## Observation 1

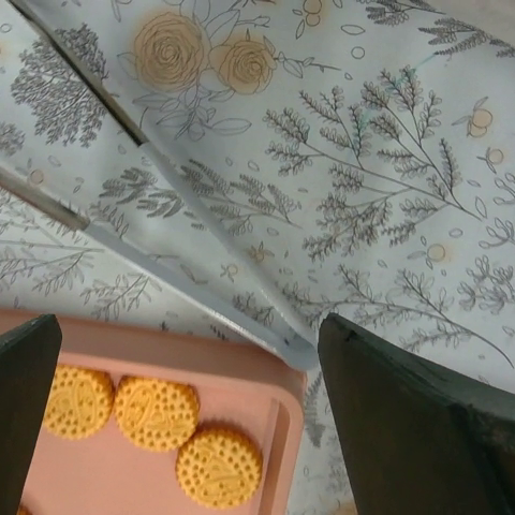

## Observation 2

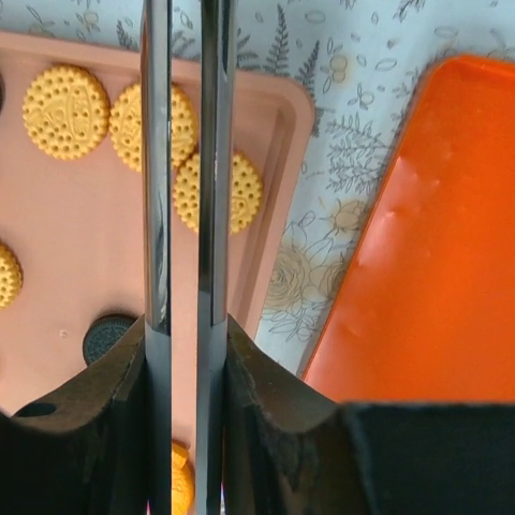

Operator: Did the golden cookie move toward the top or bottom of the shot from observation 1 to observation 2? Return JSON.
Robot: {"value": "top"}
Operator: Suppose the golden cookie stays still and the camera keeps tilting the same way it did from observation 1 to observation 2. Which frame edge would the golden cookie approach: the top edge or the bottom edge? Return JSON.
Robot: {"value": "the top edge"}
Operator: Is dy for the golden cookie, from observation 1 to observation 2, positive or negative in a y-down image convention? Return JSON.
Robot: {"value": "negative"}
